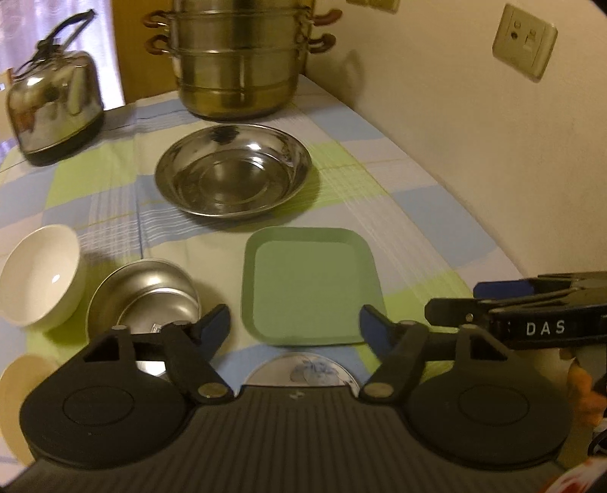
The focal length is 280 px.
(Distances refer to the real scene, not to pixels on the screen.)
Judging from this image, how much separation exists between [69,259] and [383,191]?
415 mm

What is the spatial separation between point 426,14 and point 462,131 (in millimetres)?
213

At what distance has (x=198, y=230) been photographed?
1.055ft

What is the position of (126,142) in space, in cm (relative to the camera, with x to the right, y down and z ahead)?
(-31.6, -18.3, 43.5)

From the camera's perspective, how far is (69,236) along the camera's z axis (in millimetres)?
226

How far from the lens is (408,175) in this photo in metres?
0.435

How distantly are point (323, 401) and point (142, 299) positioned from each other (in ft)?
0.834

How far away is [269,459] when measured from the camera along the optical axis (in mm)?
40

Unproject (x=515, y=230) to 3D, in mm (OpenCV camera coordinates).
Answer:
(320, -16, 325)

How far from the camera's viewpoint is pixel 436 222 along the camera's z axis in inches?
14.59

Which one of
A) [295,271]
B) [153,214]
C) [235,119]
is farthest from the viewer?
[235,119]

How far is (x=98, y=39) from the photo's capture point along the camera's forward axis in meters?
0.425

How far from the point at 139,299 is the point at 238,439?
10.01 inches

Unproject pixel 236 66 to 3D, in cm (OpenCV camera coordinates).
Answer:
(-10.1, -29.2, 40.0)

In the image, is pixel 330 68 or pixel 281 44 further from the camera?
pixel 330 68

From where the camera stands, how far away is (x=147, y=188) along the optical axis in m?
0.361

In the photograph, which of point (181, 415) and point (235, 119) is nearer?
point (181, 415)

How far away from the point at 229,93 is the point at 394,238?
363 mm

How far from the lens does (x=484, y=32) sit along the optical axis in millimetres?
248

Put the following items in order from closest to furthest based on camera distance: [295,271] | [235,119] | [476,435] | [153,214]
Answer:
[476,435] < [295,271] < [153,214] < [235,119]

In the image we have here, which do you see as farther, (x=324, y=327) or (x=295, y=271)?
(x=295, y=271)

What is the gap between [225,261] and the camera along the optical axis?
29.8cm

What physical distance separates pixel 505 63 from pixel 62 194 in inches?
27.18
